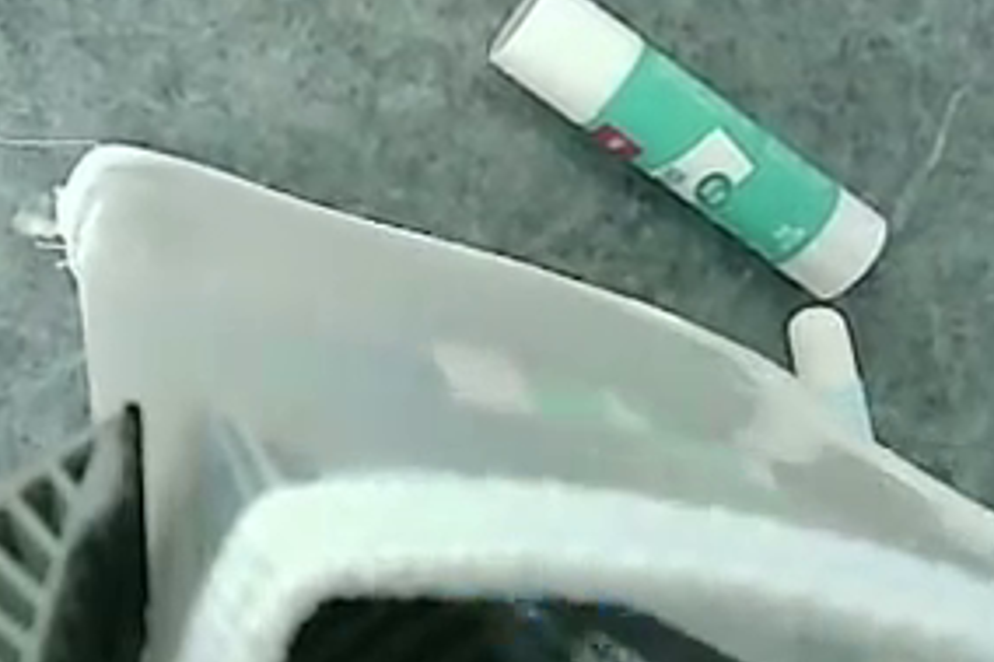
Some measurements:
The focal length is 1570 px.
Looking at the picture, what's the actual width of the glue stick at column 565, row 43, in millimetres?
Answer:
17 mm
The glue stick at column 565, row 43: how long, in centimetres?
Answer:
8.0 cm
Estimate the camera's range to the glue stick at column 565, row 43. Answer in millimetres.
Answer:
268 mm
